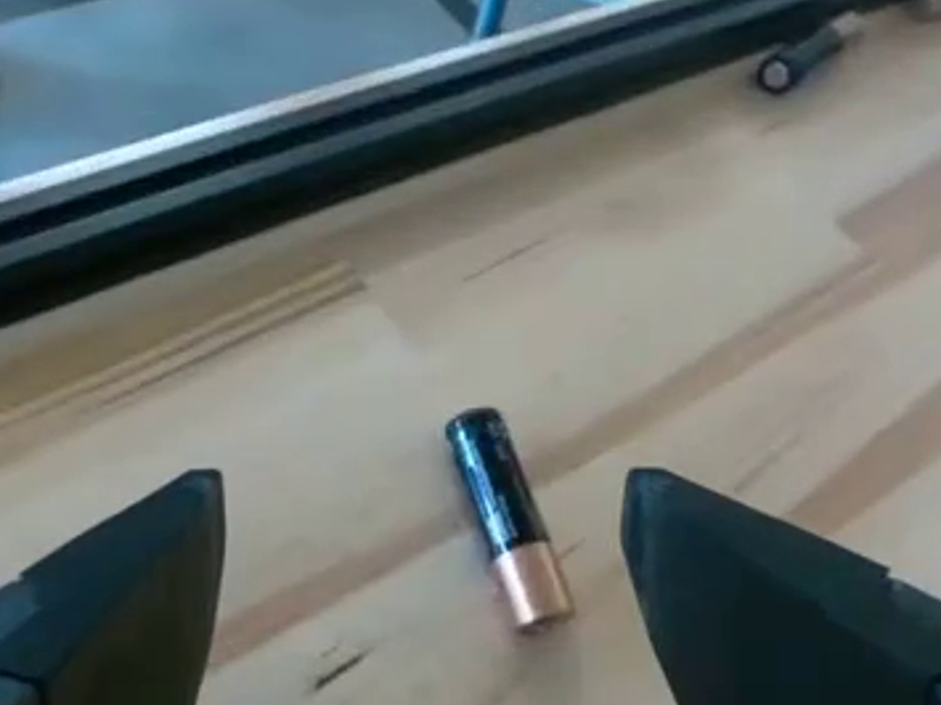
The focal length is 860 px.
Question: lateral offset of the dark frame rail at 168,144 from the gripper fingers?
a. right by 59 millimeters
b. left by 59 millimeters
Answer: b

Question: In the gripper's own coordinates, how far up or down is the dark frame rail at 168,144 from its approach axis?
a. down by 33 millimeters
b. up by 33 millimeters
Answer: b

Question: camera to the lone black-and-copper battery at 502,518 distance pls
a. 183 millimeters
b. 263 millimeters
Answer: a

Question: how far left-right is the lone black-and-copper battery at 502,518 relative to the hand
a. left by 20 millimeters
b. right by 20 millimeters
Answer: b

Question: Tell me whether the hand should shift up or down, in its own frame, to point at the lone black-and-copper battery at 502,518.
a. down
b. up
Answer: a

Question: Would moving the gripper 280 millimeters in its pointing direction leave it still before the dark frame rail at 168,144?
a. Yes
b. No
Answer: b

